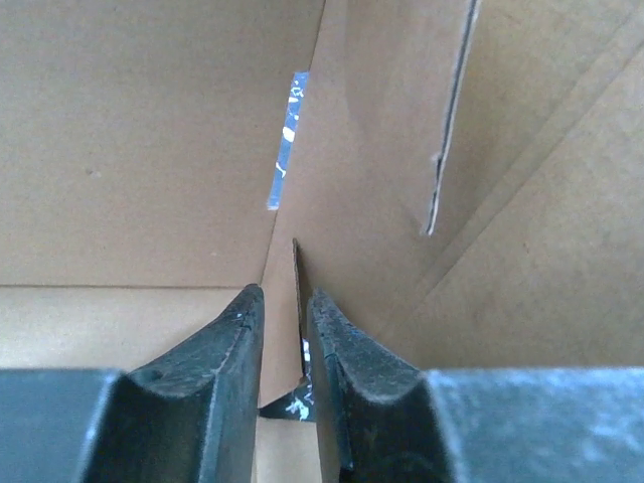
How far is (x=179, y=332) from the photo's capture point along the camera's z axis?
0.199m

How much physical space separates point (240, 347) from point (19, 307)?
0.493 ft

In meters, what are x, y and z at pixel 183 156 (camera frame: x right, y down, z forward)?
(-0.051, -0.031, 0.158)

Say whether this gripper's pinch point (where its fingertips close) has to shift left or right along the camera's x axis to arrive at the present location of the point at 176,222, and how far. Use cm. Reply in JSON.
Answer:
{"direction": "left", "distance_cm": 4.9}

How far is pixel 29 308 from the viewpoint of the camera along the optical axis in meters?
0.188

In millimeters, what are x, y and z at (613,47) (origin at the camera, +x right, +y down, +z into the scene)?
(43, -29, 67)

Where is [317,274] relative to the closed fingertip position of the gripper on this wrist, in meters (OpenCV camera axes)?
(0.011, -0.007, 0.014)

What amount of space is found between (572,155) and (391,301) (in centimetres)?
6.1

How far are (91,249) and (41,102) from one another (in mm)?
71

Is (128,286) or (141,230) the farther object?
(128,286)

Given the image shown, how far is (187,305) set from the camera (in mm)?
208

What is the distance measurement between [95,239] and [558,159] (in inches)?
6.77

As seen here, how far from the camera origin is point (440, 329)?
0.105 meters

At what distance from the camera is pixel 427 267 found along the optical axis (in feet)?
0.355

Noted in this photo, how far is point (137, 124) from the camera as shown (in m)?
0.144

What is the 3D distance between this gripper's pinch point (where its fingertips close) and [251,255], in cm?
6.0

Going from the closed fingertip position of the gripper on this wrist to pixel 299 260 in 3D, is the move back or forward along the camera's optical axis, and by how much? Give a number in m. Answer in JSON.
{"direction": "forward", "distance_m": 0.026}

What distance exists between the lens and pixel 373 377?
0.076m

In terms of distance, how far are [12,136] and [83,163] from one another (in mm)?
23

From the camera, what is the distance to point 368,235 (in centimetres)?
13.0

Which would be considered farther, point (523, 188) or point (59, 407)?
point (523, 188)

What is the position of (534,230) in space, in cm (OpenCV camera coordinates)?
(3.8, -0.2, 8.1)

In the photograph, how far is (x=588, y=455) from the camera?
0.031m

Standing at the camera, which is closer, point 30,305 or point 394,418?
point 394,418

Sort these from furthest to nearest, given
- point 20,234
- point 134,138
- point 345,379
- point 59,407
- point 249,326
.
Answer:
point 20,234 → point 134,138 → point 249,326 → point 345,379 → point 59,407

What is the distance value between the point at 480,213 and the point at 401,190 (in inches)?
1.03

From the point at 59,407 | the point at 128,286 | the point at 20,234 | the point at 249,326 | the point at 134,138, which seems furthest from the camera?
the point at 128,286
